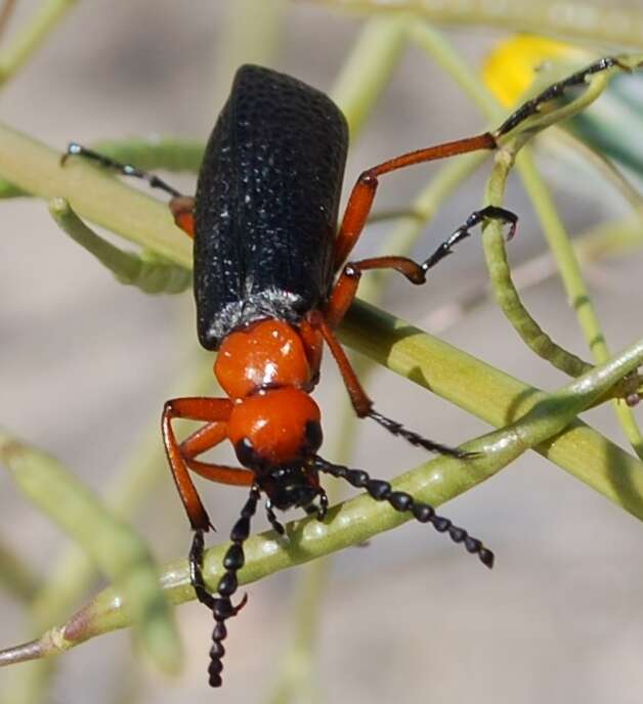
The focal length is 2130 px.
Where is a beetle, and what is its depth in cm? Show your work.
Pixel: (289, 304)
Edge pixels: (217, 683), (314, 89)
Size in pixels = sqrt((314 - 217)^2 + (683 - 89)^2) = 602 px
Physical size: about 3.3 cm
Depth = focal length * physical size / size in pixels = 2130 * 3.3 / 602 = 11.7 cm
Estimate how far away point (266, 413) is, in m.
0.109
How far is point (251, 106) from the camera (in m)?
0.120
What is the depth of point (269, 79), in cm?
12.2
